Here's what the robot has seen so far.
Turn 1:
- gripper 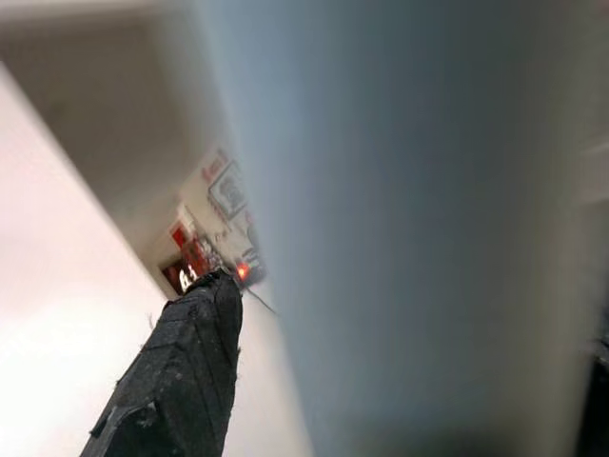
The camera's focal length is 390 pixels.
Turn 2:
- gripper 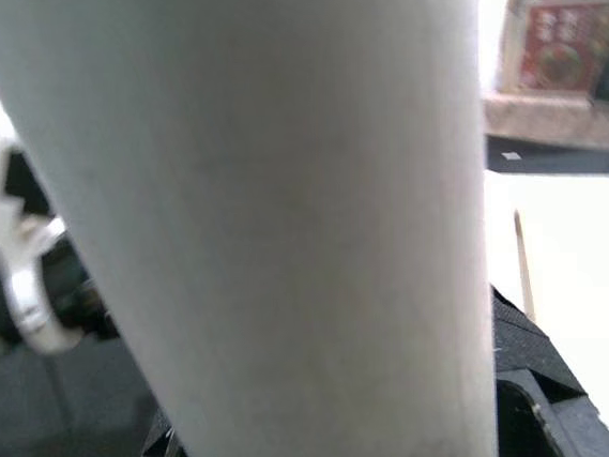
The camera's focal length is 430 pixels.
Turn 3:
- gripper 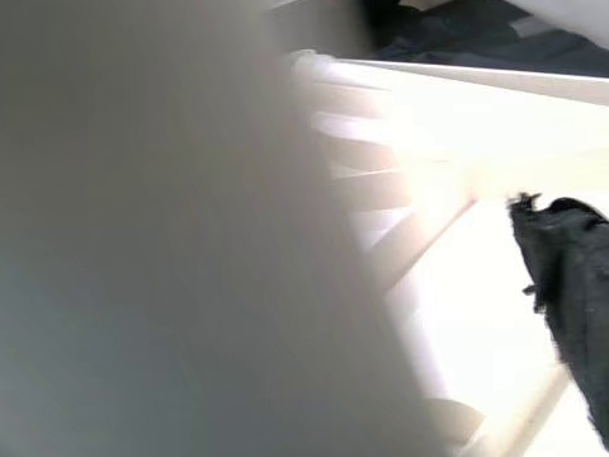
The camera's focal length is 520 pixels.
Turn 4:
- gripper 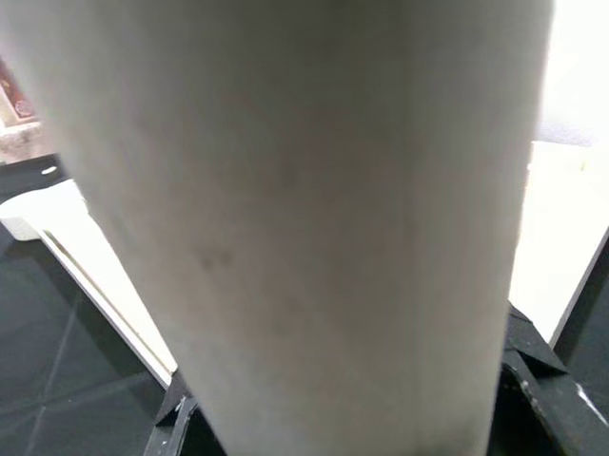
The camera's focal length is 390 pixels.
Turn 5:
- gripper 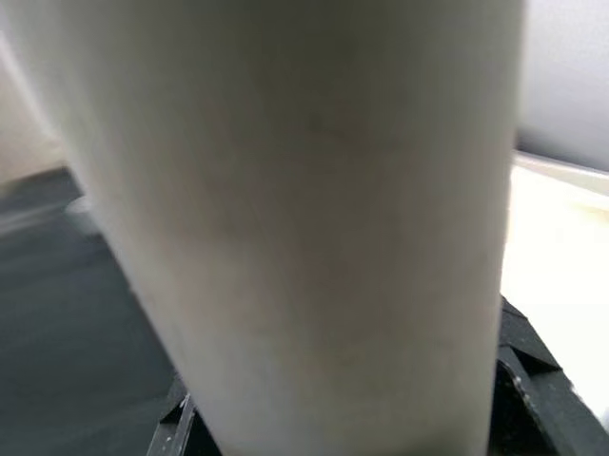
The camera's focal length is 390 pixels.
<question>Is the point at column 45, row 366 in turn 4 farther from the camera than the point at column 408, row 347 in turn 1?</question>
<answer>yep</answer>
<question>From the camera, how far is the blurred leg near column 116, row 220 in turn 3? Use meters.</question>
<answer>about 0.048 meters</answer>
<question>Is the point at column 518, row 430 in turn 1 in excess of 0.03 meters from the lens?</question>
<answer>yep</answer>
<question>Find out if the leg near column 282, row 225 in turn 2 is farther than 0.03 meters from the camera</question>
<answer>yep</answer>
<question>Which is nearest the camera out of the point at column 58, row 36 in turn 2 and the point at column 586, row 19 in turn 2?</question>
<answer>the point at column 58, row 36 in turn 2</answer>
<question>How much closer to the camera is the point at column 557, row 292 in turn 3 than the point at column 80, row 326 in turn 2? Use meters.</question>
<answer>0.144 meters</answer>
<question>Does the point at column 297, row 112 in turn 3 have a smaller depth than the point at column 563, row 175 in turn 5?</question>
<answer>yep</answer>
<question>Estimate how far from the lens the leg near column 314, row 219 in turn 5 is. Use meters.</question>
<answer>about 0.045 meters</answer>
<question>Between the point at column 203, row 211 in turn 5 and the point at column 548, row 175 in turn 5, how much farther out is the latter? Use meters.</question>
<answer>about 0.224 meters</answer>
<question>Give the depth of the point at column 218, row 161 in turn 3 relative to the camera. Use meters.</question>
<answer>about 0.048 meters</answer>
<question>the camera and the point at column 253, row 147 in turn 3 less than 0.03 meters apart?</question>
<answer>nope</answer>
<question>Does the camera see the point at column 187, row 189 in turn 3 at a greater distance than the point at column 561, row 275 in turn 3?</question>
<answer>nope</answer>
